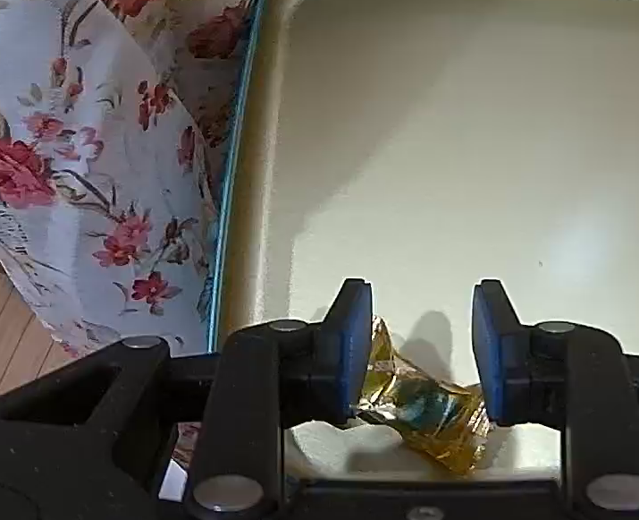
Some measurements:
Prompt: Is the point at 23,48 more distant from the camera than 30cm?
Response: No.

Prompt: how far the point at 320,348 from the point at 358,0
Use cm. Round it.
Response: 18

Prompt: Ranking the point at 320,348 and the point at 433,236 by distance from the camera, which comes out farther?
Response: point at 433,236

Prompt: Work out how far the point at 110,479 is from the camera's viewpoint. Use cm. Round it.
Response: 7

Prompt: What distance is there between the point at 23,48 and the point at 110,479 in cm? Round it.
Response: 10

